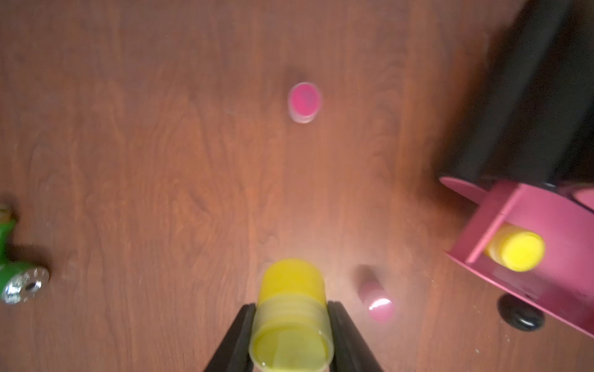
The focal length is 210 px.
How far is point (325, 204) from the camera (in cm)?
26.6
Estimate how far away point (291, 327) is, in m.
0.073
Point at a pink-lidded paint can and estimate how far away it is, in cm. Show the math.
Pixel: (304, 93)
Opposite edges: (288, 102), (321, 102)
Size in the image = 321 - 288 = 33 px
True size ≈ 3.5 cm
Distance from the camera = focal length · true size / size in the image = 210 · 3.5 / 33 = 22.3 cm
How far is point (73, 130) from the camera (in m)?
0.246
